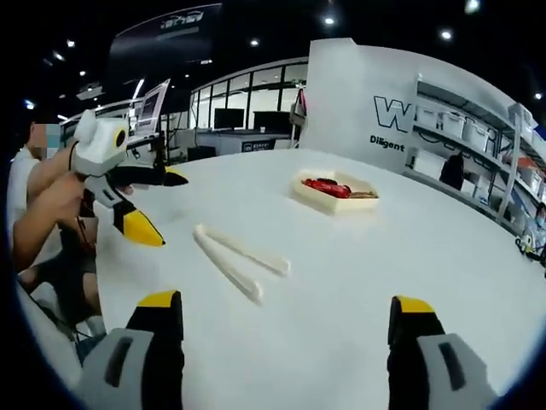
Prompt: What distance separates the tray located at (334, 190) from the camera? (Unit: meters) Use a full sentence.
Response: The tray located at (334, 190) is at a depth of 0.366 m.

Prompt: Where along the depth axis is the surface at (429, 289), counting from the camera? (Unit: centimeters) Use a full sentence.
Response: The estimated depth of the surface at (429, 289) from the camera is 16.7 cm.

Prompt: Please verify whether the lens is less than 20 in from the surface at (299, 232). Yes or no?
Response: yes

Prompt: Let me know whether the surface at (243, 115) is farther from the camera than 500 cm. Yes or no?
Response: no

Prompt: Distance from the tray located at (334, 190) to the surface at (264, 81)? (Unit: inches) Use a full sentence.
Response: Taking depth into account, the surface at (264, 81) and the tray located at (334, 190) are 163.2 in apart.

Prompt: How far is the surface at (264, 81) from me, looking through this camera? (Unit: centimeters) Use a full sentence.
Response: The surface at (264, 81) has a depth from the camera of 322.3 cm.

